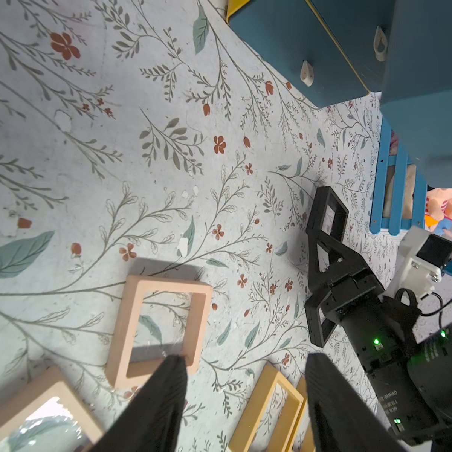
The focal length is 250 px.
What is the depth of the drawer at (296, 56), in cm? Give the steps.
Physical size ≈ 6.2 cm
Opposite edges: (281, 74), (323, 27)
Size in the image = √((323 - 281)² + (74 - 27)²) = 63 px
Depth = focal length × physical size / size in the image = 250 × 6.2 / 63 = 24.6 cm
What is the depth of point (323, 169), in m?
0.370
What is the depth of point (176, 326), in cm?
21.4
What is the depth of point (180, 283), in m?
0.199
